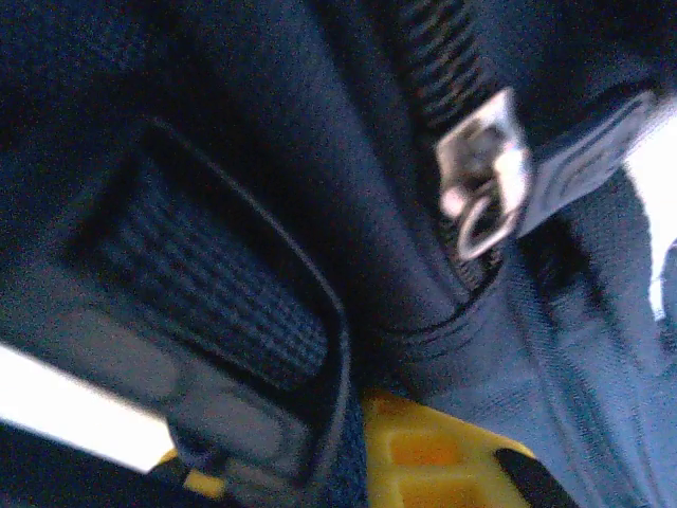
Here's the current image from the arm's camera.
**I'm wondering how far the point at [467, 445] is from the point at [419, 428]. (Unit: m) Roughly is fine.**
My estimate is 0.01 m.

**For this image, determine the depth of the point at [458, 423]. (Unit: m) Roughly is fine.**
I'd estimate 0.07 m.

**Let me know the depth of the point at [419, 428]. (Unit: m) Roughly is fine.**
Its depth is about 0.07 m.

